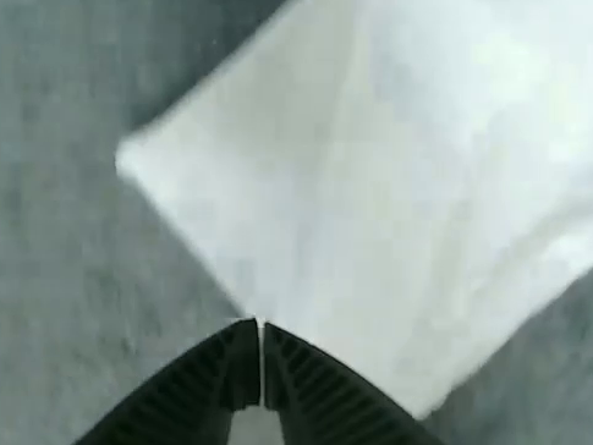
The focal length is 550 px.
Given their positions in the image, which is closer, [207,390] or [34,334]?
[207,390]

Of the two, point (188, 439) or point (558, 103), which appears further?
point (558, 103)

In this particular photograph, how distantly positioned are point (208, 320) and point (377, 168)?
0.276ft

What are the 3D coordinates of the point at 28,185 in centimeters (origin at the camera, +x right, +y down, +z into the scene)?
(-9.0, -1.3, 18.7)

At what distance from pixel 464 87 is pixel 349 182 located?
46 mm

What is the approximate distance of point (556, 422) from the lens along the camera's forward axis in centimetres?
22.6

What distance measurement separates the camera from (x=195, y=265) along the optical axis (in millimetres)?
199

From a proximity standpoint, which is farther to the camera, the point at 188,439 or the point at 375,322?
the point at 375,322

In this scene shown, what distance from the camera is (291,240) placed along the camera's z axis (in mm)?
195

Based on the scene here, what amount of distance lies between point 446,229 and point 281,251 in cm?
5.7

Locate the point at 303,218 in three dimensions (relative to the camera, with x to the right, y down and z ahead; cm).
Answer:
(0.3, -0.1, 19.2)

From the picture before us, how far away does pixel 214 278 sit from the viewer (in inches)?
7.92

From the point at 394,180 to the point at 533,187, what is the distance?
4.6cm

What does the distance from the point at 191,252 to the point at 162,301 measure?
23 mm

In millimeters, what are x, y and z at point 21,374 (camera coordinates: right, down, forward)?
(-108, 60, 217)

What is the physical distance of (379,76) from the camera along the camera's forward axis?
17.2cm

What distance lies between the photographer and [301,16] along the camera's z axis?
0.167 meters

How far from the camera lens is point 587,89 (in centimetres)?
17.5

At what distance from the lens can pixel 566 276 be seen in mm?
199

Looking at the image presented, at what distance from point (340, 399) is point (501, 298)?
0.121 metres

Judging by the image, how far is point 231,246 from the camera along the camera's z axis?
19.6 cm
